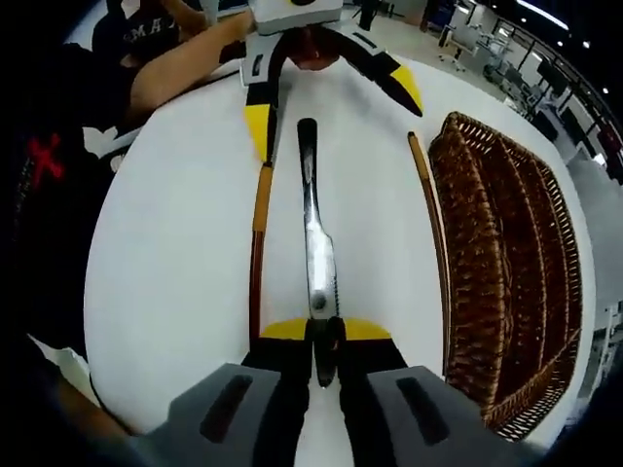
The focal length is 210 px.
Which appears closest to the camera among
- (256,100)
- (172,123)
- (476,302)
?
(476,302)

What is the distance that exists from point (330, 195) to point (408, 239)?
0.071m

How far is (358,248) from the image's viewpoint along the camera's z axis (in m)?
0.145

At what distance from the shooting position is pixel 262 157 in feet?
0.477

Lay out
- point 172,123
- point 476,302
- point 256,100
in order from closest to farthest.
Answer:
point 476,302
point 256,100
point 172,123

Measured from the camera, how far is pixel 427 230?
15.7cm

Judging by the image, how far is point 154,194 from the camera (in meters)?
0.146

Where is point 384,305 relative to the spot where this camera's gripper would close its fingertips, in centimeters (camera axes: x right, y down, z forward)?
(3.3, 0.0, 0.3)

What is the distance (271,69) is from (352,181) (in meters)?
0.120

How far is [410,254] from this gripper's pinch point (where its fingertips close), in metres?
0.069

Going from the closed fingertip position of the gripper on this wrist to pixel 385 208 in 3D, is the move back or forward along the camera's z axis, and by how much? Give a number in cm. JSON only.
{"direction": "forward", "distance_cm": 3.2}

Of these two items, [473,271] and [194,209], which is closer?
[473,271]

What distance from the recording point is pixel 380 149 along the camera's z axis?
18.4cm

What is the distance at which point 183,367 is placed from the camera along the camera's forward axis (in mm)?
97

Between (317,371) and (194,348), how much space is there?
0.291 ft

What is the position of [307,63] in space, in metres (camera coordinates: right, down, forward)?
(-0.016, -0.174, 0.166)

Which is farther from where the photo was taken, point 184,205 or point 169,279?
point 184,205

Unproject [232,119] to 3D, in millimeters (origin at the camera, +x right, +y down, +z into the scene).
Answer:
(-98, -118, 186)

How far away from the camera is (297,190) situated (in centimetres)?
15.8

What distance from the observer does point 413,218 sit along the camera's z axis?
0.159 m

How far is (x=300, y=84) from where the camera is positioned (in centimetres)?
21.9

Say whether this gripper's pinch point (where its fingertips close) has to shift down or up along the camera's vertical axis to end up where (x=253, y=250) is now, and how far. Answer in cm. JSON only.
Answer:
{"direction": "up", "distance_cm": 3.9}

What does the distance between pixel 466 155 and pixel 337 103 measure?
0.154 meters

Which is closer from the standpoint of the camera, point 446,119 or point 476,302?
point 476,302

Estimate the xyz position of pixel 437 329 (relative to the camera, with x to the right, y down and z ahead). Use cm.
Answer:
(8.9, 7.9, 12.6)

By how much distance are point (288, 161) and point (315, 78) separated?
16.3 centimetres
